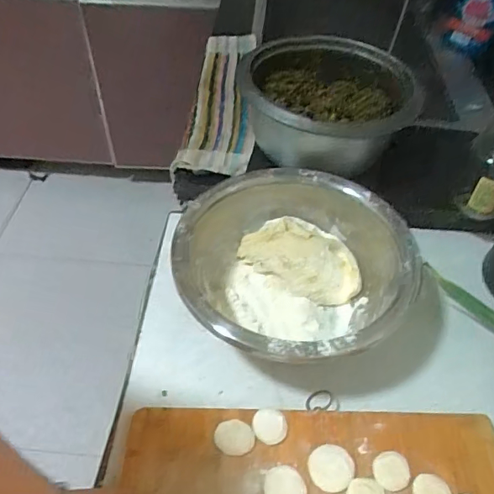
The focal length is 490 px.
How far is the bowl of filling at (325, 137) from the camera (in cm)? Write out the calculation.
Edges: (240, 95), (424, 95)
True size ≈ 26.3 cm
Size in pixels = 424 − 240 = 184 px
Depth = focal length × true size ÷ size in pixels = 490 × 26.3 ÷ 184 = 70.0 cm
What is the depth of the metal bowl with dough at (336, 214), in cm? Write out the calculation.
Edges: (170, 261), (422, 261)
True size ≈ 29.8 cm
Size in pixels = 422 − 170 = 252 px
Depth = focal length × true size ÷ size in pixels = 490 × 29.8 ÷ 252 = 57.9 cm
